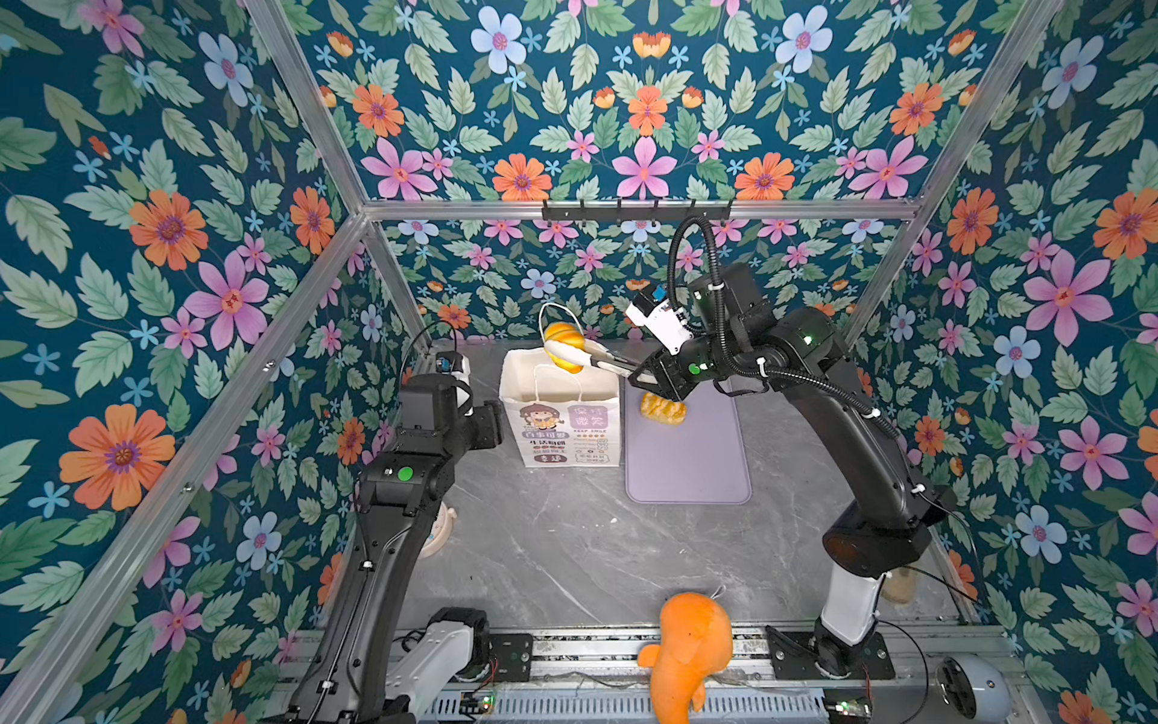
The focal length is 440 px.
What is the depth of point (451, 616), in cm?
66.3
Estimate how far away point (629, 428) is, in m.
1.040
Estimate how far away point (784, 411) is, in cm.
108.7
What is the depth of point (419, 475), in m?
0.471
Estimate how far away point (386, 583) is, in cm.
42.4
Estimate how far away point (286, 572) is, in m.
0.777
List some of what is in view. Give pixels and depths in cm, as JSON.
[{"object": "orange plush toy", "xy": [696, 631], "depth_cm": 69.9}]
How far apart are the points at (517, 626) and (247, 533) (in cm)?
46.3
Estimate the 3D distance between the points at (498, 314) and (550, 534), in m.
0.603
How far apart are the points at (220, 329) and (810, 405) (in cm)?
80.3
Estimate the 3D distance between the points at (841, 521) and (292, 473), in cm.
89.4
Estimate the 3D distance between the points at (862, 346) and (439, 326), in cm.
116.5
